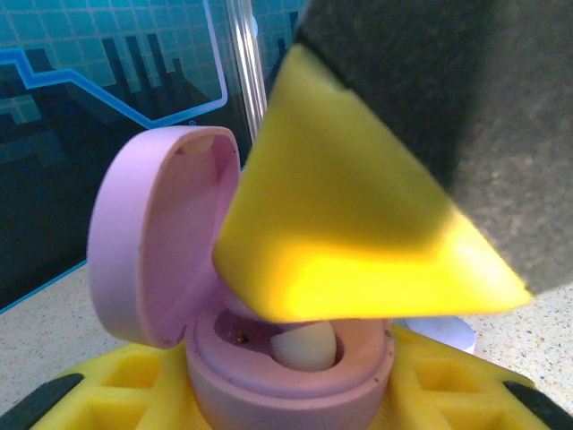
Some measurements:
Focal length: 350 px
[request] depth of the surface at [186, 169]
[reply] approximately 7.5cm
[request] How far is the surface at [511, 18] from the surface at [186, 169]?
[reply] approximately 6.2cm
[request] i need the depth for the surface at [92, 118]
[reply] approximately 54.0cm
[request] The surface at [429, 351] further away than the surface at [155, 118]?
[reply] no
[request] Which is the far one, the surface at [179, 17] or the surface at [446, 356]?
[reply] the surface at [179, 17]
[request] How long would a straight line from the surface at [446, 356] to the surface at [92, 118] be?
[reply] approximately 60.4cm
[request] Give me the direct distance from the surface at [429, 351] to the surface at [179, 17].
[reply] approximately 73.4cm
